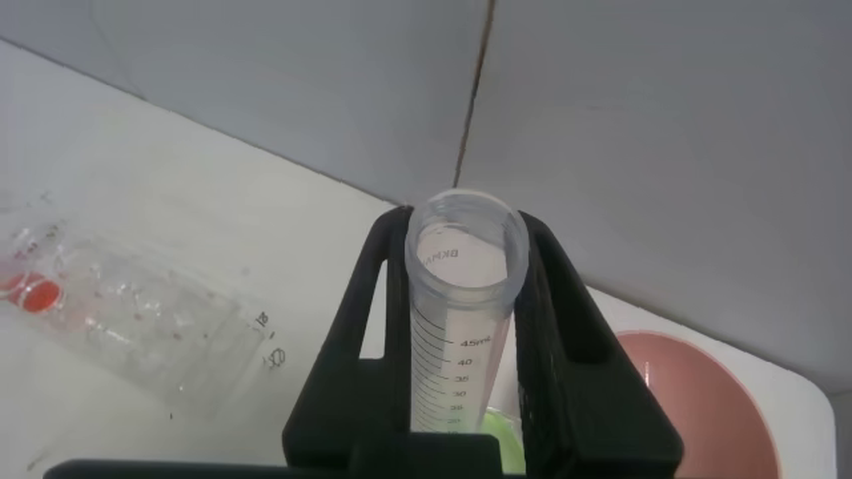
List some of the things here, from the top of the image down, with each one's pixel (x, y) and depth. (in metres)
- clear plastic bottle: [185, 342]; 0.373 m
- pink bowl: [723, 433]; 0.324 m

